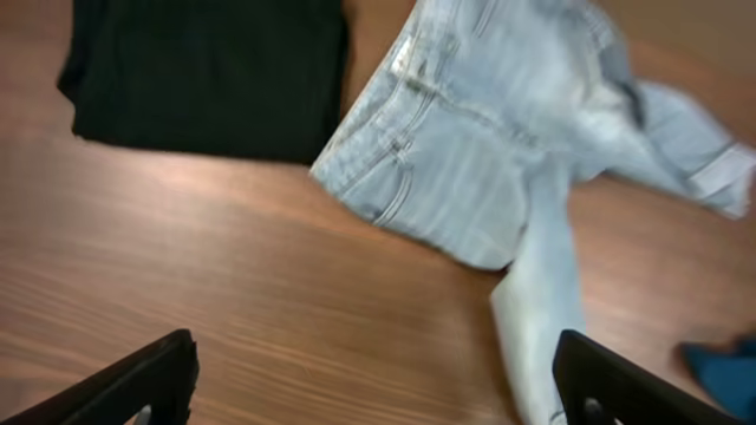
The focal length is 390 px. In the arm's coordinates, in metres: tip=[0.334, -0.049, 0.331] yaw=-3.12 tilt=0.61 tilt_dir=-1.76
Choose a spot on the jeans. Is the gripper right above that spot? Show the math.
Jeans: at (504, 110)
Spot straight below the gripper: (332, 283)
Error right in the image ~ 0.208 m
Error up in the image ~ 0.213 m
Image right, in the arm's axes = (cos(yaw), sin(yaw)) = (cos(-3.12), sin(-3.12)) = (-1.000, -0.022)
Image up, in the arm's axes = (-sin(yaw), cos(yaw)) = (0.022, -1.000)
Move = error right * image right + error up * image up = 0.208 * (-1.000, -0.022) + 0.213 * (0.022, -1.000) = (-0.203, -0.218) m
Target = tip + move = (0.334, -0.049) + (-0.203, -0.218) = (0.131, -0.267) m
Length of the move = sqrt((-0.203)**2 + (-0.218)**2) = 0.298 m
Lined up (within 0.02 m)? 0.298 >= 0.02, so no
